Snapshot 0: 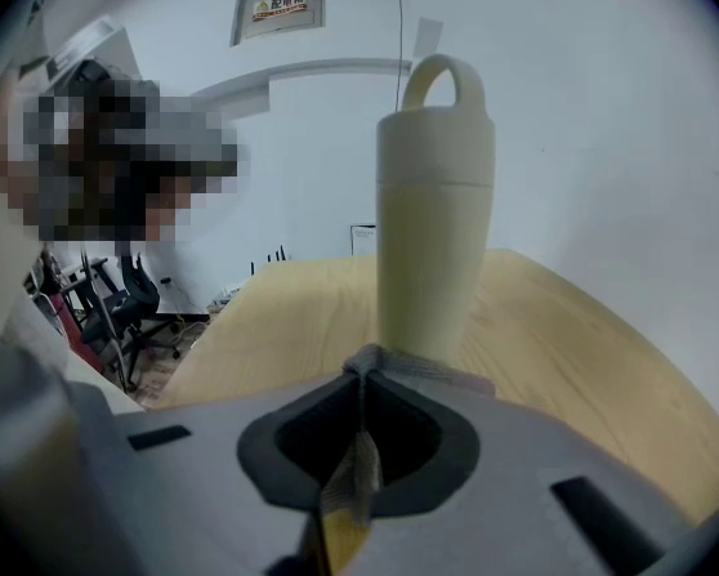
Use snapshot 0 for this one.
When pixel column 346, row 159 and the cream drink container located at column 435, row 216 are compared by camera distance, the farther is pixel column 346, row 159.
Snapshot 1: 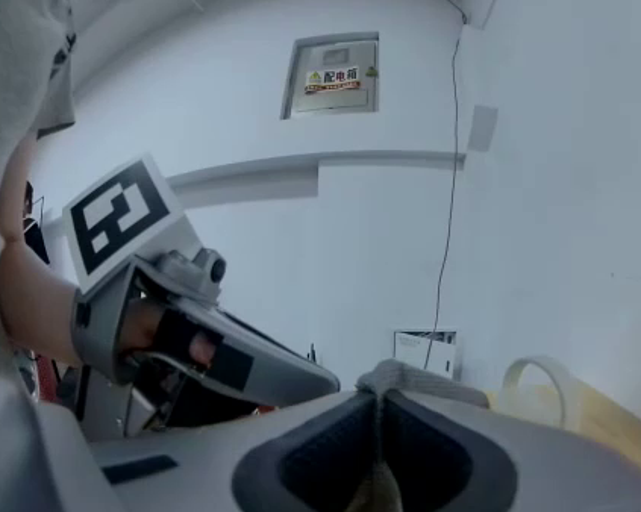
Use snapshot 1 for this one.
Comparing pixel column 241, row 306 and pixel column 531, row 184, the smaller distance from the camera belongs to pixel column 531, row 184.
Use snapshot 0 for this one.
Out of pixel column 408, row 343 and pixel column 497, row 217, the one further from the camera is pixel column 497, row 217.
